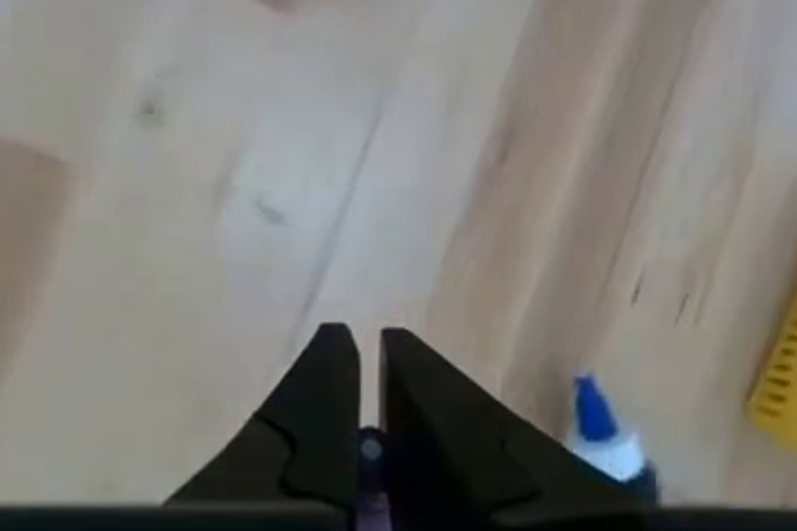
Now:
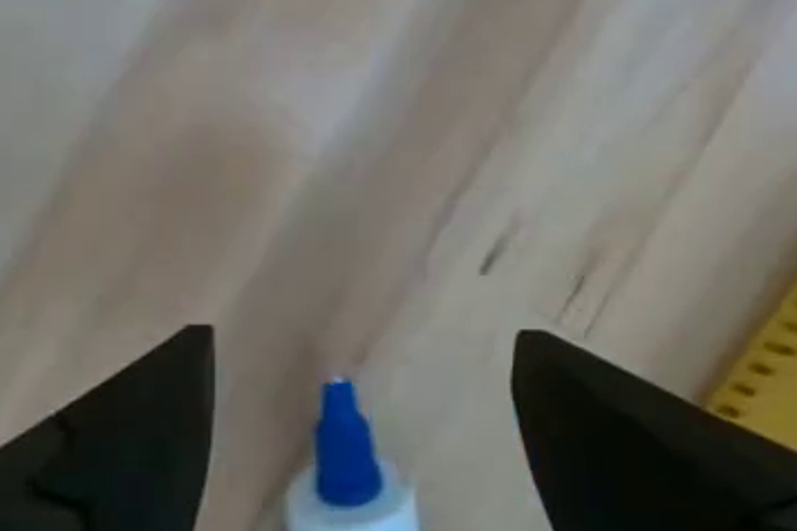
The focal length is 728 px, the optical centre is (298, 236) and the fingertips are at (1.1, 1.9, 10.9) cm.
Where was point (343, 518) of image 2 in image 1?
[604, 447]
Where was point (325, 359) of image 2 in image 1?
[564, 363]
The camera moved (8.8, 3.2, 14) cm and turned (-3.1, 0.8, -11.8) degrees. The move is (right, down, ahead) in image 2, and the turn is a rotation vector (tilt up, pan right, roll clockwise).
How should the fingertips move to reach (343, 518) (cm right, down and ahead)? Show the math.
Same point in image 1: (604, 447)
Lens distortion: small
With the camera's turn undone = (604, 447) rotated by (3.1, -0.8, 11.8) degrees = (543, 460)
Shift in x = 543 − 343 = 200 px
Pixels from centre = 543 − 298 = 245 px
Depth = (focal length × move right − pixels from centre × move ahead) / shift = (728 × 8.8 − 245 × 14) / 200 = (6406.4 − 3430) / 200 = 2976.4 / 200 = 14.9 cm
Right of the camera = (x − centre x) × depth / focal length = (343 − 298) × 14.9 / 728 = 0.9 cm
Down from the camera = (y − centre y) × depth / focal length = (518 − 236) × 14.9 / 728 = 5.8 cm
From the fingertips = (right, down, depth) − fingertips = (0.9, 5.8, 14.9) − (1.1, 1.9, 10.9) = (-0.2, 3.9, 4.0) cm
Between the fingers? no
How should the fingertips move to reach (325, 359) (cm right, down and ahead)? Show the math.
Same point in image 1: (564, 363)
Lens distortion: small
With the camera's turn undone = (564, 363) rotated by (3.1, -0.8, 11.8) degrees = (523, 372)
Shift in x = 523 − 325 = 198 px
Pixels from centre = 523 − 298 = 225 px
Depth = (focal length × move right − pixels from centre × move ahead) / shift = (728 × 8.8 − 225 × 14) / 198 = (6406.4 − 3150) / 198 = 3256.4 / 198 = 16.4 cm
Right of the camera = (x − centre x) × depth / focal length = (325 − 298) × 16.4 / 728 = 0.6 cm
Down from the camera = (y − centre y) × depth / focal length = (359 − 236) × 16.4 / 728 = 2.8 cm
From the fingertips = (right, down, depth) − fingertips = (0.6, 2.8, 16.4) − (1.1, 1.9, 10.9) = (-0.5, 0.9, 5.5) cm
Between the fingers? no
